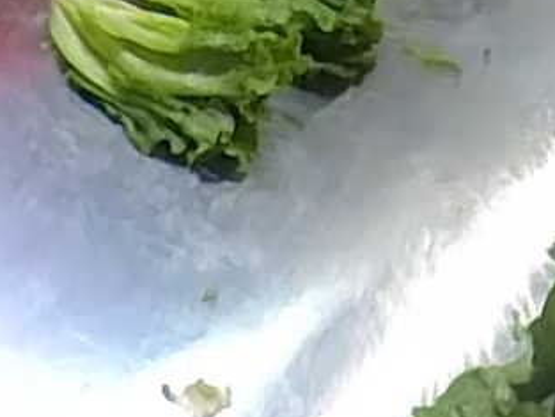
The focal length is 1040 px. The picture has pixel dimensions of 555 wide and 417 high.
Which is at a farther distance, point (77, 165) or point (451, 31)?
point (451, 31)

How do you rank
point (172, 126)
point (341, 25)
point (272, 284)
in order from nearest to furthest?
point (272, 284)
point (172, 126)
point (341, 25)

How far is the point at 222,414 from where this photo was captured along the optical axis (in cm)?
55.0

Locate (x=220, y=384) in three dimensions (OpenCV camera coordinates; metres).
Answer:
(-0.031, 0.094, 0.558)

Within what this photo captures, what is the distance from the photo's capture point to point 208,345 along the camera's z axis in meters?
0.580

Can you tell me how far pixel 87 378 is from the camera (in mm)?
558

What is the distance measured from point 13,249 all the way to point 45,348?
76 mm

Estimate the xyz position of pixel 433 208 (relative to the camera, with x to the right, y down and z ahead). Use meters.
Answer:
(0.103, 0.000, 0.724)

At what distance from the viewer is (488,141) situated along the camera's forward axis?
2.620 ft

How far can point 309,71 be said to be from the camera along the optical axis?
75.3 cm

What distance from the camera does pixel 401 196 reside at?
733 mm

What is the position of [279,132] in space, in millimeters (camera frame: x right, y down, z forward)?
(1, -54, 742)

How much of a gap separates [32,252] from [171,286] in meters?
0.086

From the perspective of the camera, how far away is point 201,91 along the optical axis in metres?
0.699

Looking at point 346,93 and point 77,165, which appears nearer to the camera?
point 77,165

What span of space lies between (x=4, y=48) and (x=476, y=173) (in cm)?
35.3

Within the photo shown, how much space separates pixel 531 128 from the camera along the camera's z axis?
819 millimetres

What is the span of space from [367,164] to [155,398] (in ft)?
0.904

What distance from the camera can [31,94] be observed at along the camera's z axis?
0.721 m

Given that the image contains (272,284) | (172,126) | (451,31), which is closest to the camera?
(272,284)

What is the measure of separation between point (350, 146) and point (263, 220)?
12.4cm

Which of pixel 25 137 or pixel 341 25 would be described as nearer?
pixel 25 137

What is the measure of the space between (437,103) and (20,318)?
1.276 feet
